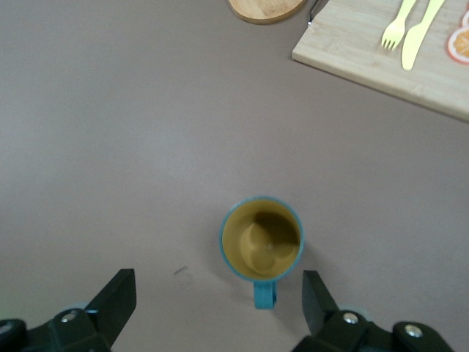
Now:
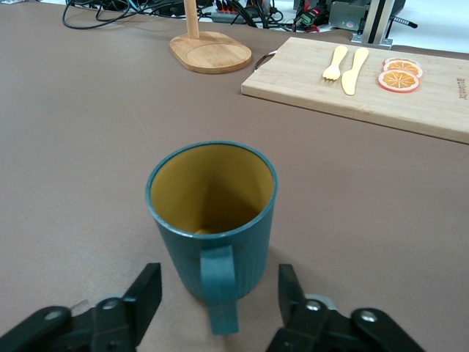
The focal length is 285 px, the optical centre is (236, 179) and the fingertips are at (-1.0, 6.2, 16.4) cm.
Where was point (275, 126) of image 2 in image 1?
[322, 109]
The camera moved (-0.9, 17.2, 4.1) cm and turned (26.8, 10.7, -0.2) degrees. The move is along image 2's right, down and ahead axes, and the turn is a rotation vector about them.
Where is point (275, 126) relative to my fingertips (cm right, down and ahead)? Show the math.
Match in image 1: (322, 109)
Lens distortion: small
With the camera's turn undone = (322, 109) rotated by (-26.8, -10.7, 0.2) degrees = (265, 245)
Shift in y = 245 − 126 = 119 px
Pixels from centre = 245 − 179 = 66 px
Depth = (focal length × move down − pixels from centre × move ahead) ÷ shift = (285 × 17.2 − 66 × 4.1) ÷ 119 = (4902 − 270.6) ÷ 119 = 4631.4 ÷ 119 = 38.9 cm
Right of the camera = (x − centre x) × depth ÷ focal length = (275 − 236) × 38.9 ÷ 285 = 5.3 cm
Down from the camera = (y − centre y) × depth ÷ focal length = (126 − 179) × 38.9 ÷ 285 = -7.2 cm
From the fingertips = (right, down, depth) − fingertips = (5.3, -7.2, 38.9) − (-1.0, 6.2, 16.4) = (6.3, -13.4, 22.5) cm
Between the fingers? no
